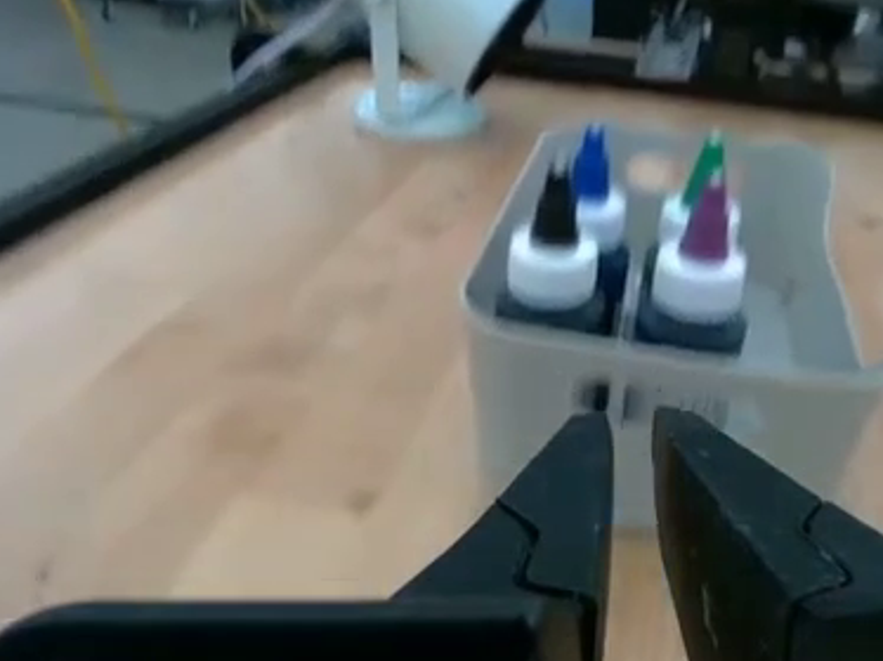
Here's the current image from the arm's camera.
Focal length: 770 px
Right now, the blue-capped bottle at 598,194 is 0.165 m from the gripper tips.
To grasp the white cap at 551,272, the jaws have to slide left.
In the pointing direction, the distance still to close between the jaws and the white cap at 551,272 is 0.128 m.
